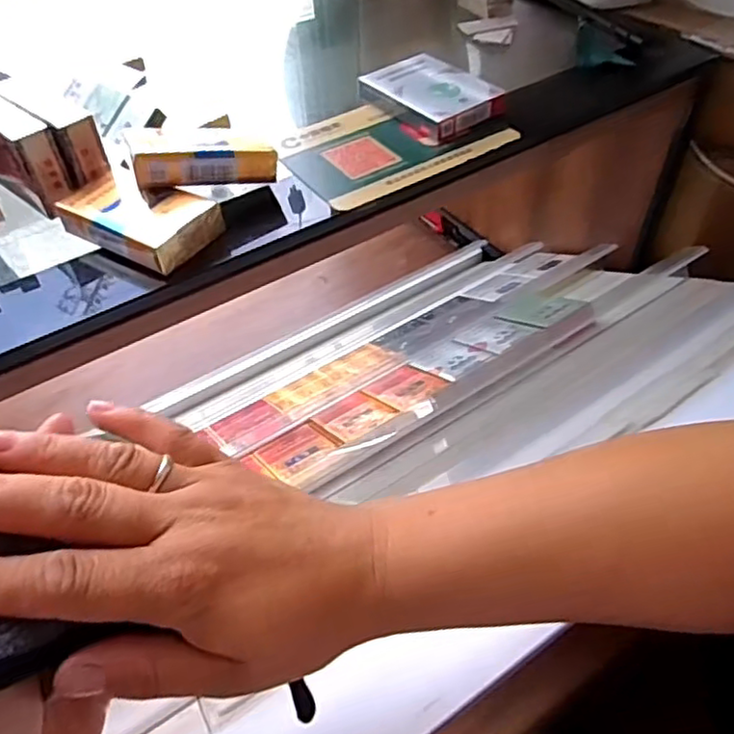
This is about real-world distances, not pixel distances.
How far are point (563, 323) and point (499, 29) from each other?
282mm

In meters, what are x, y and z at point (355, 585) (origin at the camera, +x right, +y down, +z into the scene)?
(-0.004, 0.079, 0.234)

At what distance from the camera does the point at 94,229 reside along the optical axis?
14.83 inches

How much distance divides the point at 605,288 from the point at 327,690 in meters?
0.481

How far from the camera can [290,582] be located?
0.224 m

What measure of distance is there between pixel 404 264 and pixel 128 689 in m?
0.864

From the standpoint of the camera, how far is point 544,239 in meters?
0.825

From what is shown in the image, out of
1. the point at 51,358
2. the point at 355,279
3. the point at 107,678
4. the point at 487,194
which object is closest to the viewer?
the point at 107,678

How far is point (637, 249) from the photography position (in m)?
0.713

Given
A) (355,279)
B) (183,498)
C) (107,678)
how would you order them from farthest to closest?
(355,279) → (183,498) → (107,678)

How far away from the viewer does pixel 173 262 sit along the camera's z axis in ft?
1.217

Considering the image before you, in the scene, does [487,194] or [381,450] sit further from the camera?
[487,194]

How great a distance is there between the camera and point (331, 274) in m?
0.984

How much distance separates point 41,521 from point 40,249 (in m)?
0.306

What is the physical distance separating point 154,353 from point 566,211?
22.39 inches

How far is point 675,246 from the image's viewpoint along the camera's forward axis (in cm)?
68.6

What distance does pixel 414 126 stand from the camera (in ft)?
1.570

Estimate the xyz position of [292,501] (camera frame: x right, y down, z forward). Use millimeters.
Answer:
(-29, 52, 251)

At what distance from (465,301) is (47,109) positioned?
1.599 ft

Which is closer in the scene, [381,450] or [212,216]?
[212,216]

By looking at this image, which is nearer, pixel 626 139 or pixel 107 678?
pixel 107 678

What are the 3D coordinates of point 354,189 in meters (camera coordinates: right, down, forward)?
(-0.008, -0.118, 0.430)

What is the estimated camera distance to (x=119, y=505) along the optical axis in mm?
214
